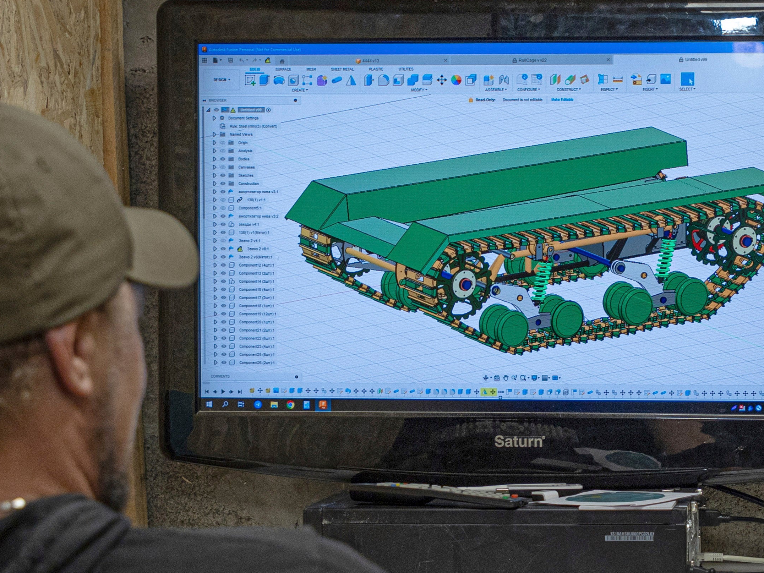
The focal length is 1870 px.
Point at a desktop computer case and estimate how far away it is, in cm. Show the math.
Pixel: (522, 555)
Edge pixels: (303, 523), (689, 567)
Size in the image = √((689 - 303)² + (567 - 523)²) = 388 px
True size ≈ 38.7 cm
Distance from the camera = focal length × true size / size in the image = 1870 × 38.7 / 388 = 186.5 cm
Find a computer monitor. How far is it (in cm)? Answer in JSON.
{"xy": [534, 237], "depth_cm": 201.4}
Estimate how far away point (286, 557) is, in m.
1.136
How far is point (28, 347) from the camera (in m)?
1.200
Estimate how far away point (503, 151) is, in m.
2.015
